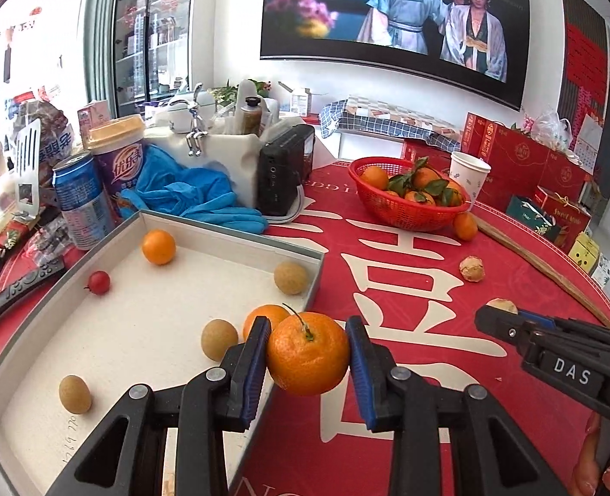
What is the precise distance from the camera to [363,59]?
1.375m

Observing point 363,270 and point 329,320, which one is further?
point 363,270

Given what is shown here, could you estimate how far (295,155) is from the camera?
299 millimetres

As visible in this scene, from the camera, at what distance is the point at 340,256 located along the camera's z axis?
0.266m

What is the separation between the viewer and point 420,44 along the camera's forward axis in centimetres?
119.3

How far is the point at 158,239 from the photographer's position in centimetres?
21.8

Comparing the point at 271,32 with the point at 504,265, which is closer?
the point at 504,265

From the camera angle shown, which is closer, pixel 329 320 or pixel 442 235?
pixel 329 320

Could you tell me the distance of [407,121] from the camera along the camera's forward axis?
132.4cm

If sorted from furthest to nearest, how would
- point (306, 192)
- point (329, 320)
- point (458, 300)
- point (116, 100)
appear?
point (116, 100)
point (306, 192)
point (458, 300)
point (329, 320)

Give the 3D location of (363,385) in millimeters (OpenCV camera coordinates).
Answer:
(19, 45, 76)

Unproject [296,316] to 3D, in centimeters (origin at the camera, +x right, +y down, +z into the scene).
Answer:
(-0.4, 2.8, 10.4)

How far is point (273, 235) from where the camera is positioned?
0.942ft

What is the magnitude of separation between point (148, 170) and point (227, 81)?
191.5 cm

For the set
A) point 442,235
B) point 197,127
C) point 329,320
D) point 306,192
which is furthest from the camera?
point 306,192

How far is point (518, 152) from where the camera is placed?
99.5cm

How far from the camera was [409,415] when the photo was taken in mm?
57

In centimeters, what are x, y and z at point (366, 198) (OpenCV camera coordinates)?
(7.4, -6.1, 31.1)

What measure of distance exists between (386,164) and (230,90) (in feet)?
5.831

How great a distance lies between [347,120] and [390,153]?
34.2cm

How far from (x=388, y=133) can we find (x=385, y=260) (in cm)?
136.5

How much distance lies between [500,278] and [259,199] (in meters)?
0.305

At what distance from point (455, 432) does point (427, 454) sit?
26mm
